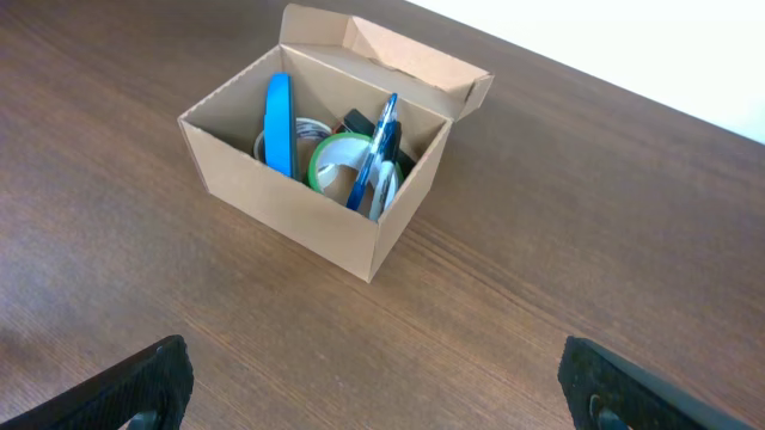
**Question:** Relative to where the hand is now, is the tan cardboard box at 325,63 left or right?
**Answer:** left

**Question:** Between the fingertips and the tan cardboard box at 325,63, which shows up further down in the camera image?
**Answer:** the fingertips

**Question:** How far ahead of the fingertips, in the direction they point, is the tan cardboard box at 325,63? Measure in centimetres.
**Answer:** 33 cm

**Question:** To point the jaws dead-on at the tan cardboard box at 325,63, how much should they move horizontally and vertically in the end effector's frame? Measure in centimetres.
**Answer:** left 5 cm; up 5 cm

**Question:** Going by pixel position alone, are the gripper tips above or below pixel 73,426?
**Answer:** above

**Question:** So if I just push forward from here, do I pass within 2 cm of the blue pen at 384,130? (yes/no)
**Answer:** yes

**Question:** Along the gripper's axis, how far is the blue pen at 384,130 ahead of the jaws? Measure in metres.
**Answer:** 0.29 m

